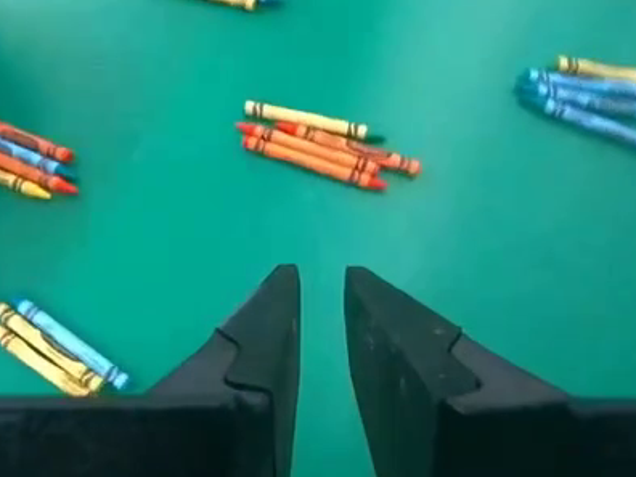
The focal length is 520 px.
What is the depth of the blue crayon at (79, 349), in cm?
31.0
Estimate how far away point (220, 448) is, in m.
0.036
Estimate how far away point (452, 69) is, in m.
0.339
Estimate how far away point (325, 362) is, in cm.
28.8
